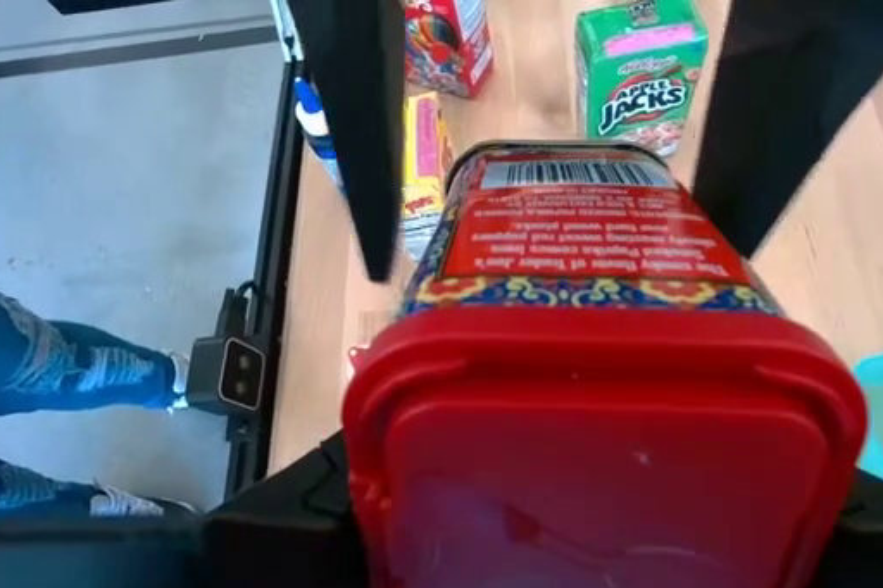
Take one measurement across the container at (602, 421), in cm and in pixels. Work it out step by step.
Physical size ≈ 4.3 cm
Edge pixels: (352, 381), (854, 381)
Apparent size = 854 - 352 = 502 px
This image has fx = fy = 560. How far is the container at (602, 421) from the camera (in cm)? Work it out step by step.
Distance from the camera = focal length * physical size / apparent size = 560 * 4.3 / 502 = 4.8 cm
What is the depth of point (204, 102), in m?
1.693
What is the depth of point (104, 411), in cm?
135.2
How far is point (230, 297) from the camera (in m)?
0.400
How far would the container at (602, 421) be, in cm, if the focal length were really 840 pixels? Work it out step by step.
Distance from the camera = focal length * physical size / apparent size = 840 * 4.3 / 502 = 7.2 cm
